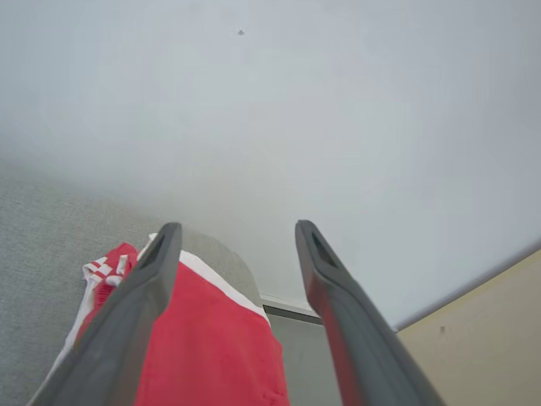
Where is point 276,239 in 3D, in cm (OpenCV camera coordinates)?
(1.2, 7.2, 56.4)

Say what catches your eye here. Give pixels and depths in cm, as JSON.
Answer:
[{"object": "flat beige panel", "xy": [534, 317], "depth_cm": 68.1}]

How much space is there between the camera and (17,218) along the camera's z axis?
8.85 inches

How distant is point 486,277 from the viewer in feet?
2.473

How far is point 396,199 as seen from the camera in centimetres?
54.4

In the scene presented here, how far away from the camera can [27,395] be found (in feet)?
0.485

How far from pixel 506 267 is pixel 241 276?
74.0 centimetres

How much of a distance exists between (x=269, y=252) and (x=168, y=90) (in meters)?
0.348

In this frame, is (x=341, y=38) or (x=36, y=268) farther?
(x=341, y=38)

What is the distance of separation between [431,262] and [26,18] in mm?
815

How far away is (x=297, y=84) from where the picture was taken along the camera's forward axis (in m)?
0.399

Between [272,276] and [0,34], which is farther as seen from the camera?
[272,276]

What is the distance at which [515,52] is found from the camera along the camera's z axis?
41.3cm

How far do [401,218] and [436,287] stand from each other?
0.976 feet

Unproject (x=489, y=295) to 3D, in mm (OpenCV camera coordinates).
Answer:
(570, 240, 756)

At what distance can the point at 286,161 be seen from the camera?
0.465 meters

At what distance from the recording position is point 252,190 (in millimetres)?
487

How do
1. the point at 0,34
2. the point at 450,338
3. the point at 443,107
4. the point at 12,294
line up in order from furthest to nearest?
the point at 450,338 → the point at 443,107 → the point at 0,34 → the point at 12,294
